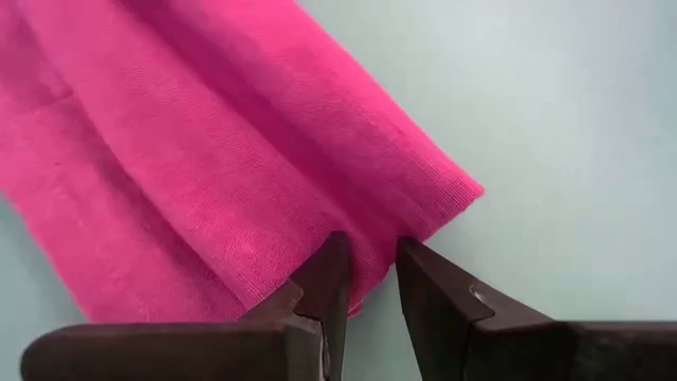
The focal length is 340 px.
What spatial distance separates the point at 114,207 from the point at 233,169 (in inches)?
1.94

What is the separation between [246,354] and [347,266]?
0.183 ft

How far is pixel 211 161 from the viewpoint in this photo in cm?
12.9

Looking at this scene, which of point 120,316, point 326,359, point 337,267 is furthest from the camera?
point 120,316

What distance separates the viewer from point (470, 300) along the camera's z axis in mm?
65

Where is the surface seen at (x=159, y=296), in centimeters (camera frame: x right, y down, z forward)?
(-6.5, 3.7, 12.2)

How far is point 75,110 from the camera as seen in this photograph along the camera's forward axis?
142mm

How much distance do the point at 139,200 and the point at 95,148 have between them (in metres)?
0.030

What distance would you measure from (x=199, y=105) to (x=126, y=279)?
0.230 ft

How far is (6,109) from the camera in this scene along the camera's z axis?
0.139 meters

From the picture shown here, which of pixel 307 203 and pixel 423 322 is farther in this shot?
pixel 307 203

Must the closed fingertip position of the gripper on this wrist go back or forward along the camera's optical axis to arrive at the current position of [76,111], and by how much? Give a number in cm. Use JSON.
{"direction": "forward", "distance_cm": 3.3}

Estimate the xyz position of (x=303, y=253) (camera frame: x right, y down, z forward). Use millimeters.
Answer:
(-14, 21, 121)

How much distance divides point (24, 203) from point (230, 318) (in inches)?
3.55

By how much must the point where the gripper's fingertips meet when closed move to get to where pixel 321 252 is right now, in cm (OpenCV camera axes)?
(-1.6, -0.3, -1.7)

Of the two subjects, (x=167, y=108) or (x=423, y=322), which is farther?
(x=167, y=108)

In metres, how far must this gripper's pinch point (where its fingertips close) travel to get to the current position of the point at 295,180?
0.040

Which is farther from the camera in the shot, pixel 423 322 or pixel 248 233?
pixel 248 233

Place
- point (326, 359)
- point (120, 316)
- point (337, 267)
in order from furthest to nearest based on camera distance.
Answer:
point (120, 316)
point (337, 267)
point (326, 359)

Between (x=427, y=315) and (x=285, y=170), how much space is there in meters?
0.074

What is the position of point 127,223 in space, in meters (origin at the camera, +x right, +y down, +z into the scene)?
(-0.082, 0.011, 0.130)

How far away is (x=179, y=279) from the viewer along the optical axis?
0.124 m

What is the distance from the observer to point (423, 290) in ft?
0.258

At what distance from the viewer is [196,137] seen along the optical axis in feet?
0.429

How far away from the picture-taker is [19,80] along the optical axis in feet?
0.467

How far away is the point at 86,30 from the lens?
0.141 metres
